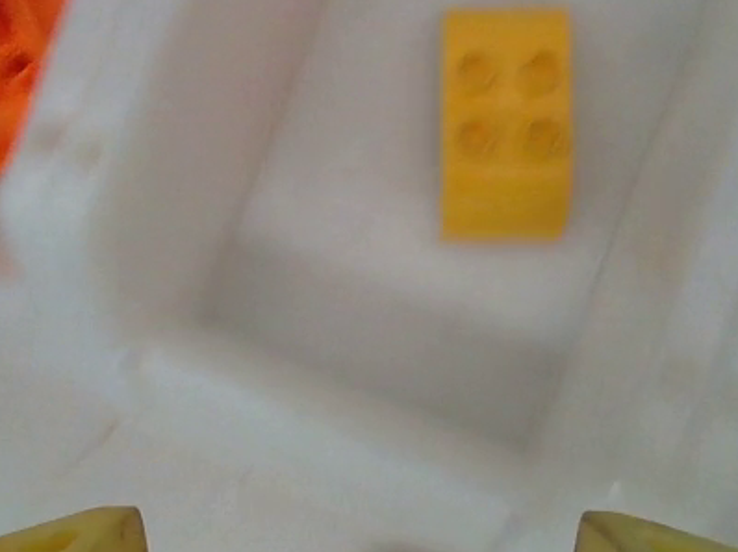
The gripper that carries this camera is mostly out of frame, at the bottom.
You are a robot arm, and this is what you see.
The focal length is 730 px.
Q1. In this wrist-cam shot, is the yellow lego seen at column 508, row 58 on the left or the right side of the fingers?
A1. Hmm, right.

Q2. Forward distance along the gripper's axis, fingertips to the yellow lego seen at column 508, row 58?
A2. 118 millimetres in the pointing direction.

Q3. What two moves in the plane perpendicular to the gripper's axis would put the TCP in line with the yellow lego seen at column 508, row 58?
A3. It's 37 millimetres to the right and 42 millimetres up.

